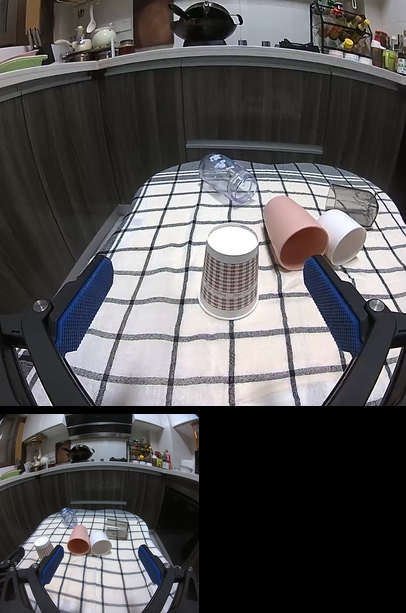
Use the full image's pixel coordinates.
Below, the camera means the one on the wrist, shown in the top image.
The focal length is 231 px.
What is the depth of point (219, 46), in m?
0.708
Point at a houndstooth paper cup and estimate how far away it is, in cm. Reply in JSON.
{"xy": [230, 271], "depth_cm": 20.1}
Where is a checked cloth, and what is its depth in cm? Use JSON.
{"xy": [173, 368], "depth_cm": 17.2}
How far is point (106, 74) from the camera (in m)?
0.817
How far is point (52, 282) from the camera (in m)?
0.618
